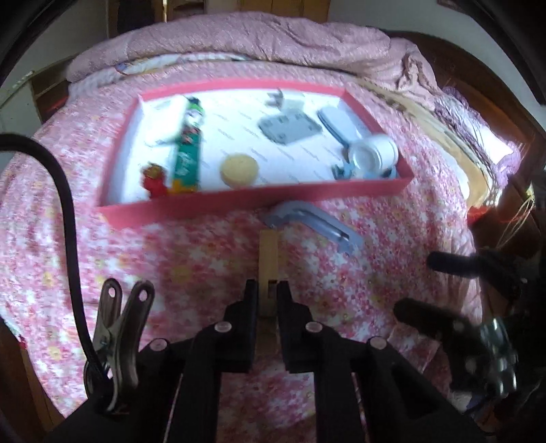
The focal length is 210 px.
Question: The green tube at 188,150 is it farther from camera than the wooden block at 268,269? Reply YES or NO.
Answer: YES

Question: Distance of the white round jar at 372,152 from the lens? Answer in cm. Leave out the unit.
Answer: 16.3

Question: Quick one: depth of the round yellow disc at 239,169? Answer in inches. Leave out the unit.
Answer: 6.3

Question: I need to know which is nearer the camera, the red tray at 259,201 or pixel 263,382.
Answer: pixel 263,382

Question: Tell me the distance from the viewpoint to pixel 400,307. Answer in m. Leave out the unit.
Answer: 0.108

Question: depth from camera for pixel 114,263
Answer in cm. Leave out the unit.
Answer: 12.3

